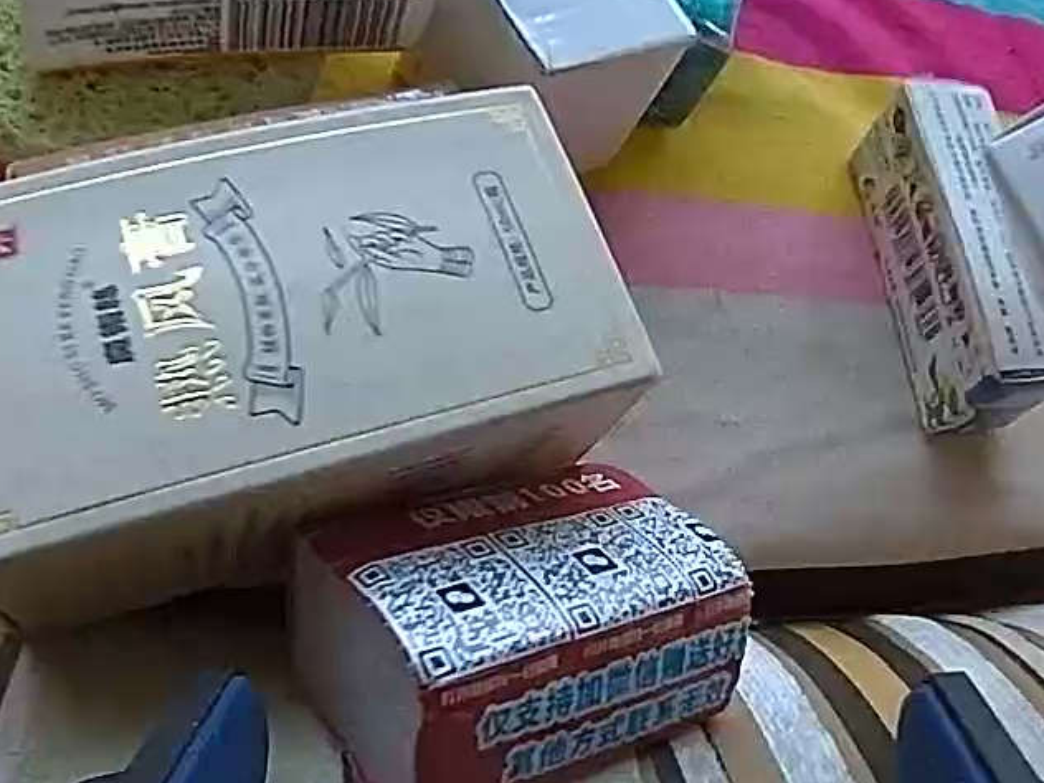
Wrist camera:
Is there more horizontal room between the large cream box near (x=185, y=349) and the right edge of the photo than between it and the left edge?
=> yes
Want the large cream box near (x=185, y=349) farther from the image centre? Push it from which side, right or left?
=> right
